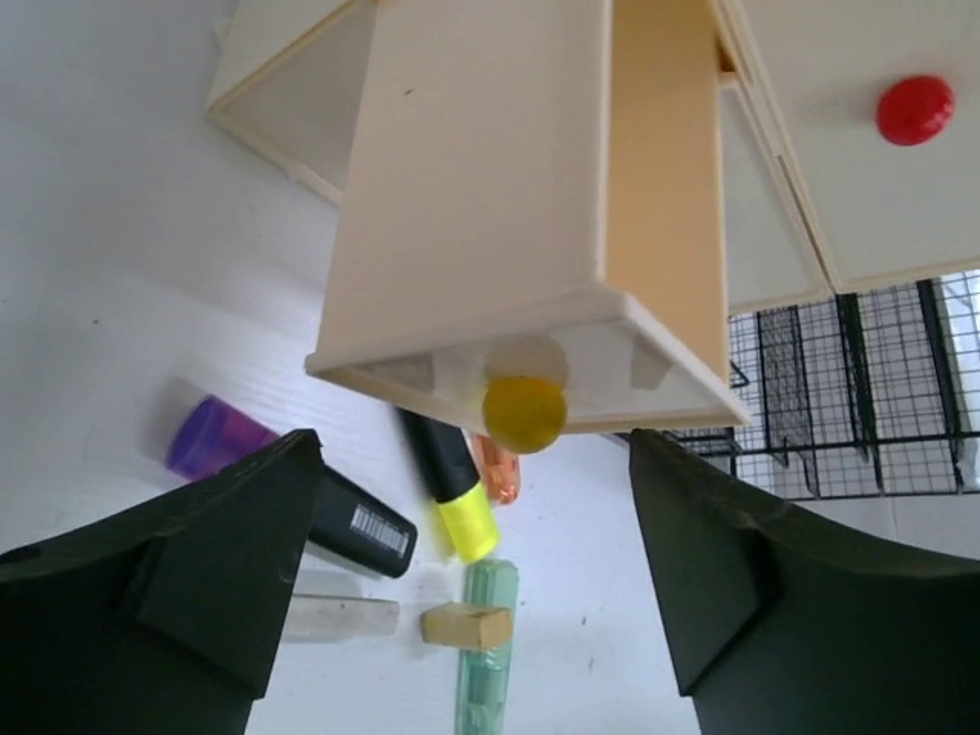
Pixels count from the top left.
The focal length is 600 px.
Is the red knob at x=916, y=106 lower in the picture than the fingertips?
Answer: no
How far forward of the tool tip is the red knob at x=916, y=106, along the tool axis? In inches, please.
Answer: around 3.4 in
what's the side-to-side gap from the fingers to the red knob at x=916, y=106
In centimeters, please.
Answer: right 12.8 cm
